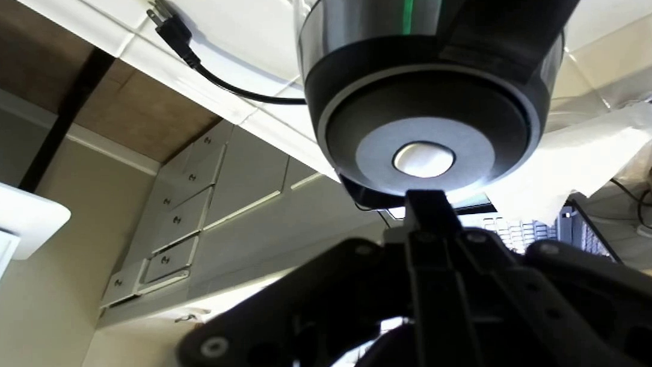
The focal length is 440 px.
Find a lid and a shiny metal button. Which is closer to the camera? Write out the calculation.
Lid: at (427, 124), depth: about 18.3 cm
Shiny metal button: at (423, 160), depth: about 20.5 cm
Depths: 18.3 < 20.5
Closer: lid
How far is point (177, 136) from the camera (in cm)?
229.8
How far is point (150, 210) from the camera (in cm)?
226.0
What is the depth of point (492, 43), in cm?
16.0
